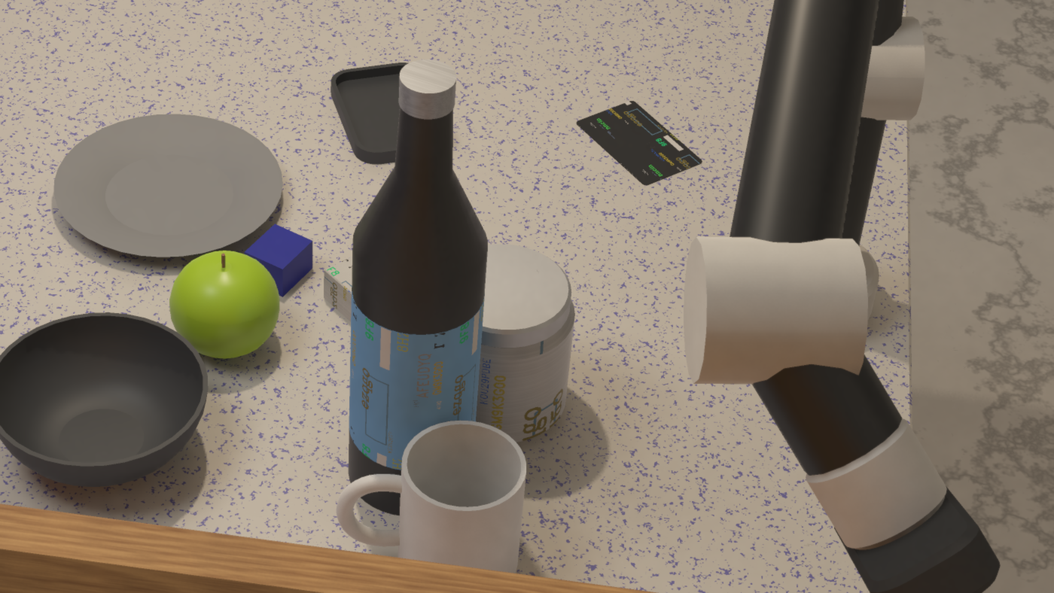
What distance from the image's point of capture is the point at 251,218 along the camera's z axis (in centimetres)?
154.2

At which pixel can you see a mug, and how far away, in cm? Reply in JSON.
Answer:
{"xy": [455, 479], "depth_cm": 134.4}

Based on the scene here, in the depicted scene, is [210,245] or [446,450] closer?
[446,450]

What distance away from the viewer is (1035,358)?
2496 mm

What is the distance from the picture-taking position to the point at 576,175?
1.62m

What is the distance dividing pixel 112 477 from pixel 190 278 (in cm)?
15.5

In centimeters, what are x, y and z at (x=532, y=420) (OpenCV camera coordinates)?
(0.4, 7.7, 140.1)

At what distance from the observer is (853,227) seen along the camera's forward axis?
1465mm

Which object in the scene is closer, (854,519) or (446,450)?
(854,519)

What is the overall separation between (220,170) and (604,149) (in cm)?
27.8

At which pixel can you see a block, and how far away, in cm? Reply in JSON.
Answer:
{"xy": [283, 256], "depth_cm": 149.6}

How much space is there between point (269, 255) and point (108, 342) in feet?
0.44

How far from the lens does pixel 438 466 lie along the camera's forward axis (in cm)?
133.2

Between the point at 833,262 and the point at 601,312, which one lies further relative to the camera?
the point at 601,312

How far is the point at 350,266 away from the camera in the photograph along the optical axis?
1492 mm

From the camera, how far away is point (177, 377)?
1405 millimetres

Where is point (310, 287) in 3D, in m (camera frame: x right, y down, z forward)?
(-0.145, -0.006, 1.512)

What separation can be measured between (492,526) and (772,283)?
0.36m

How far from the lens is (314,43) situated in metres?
1.72
